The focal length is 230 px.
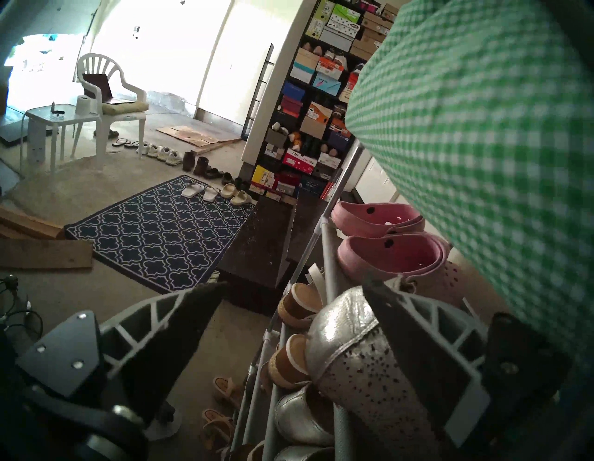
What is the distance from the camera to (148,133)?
8.710ft

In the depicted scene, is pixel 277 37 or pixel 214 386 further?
pixel 277 37

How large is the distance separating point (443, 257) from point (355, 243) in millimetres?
124

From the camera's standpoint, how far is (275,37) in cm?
366.7

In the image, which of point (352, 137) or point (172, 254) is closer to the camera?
point (172, 254)

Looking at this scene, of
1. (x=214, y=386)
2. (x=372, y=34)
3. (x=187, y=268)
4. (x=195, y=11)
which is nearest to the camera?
(x=214, y=386)

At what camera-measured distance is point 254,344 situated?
2.986 feet

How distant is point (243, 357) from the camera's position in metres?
0.844

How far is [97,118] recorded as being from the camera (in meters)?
1.233

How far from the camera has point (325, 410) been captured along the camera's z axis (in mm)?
238

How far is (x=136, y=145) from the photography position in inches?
83.24

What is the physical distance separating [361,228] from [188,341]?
32.6 cm

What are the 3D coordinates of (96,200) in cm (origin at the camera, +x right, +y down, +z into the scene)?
(-120.5, -15.1, 121.4)

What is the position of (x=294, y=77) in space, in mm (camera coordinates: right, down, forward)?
(7, -1177, 1711)

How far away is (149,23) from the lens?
11.601 feet

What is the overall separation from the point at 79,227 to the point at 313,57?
6.307ft

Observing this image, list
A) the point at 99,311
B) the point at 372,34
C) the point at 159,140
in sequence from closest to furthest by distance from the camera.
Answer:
1. the point at 99,311
2. the point at 372,34
3. the point at 159,140

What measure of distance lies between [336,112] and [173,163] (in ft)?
5.192

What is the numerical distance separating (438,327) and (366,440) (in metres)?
0.116

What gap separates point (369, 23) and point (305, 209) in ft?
4.942

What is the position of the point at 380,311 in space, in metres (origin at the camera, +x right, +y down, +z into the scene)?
(0.037, 0.037, 0.094)

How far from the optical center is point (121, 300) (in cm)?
81.6
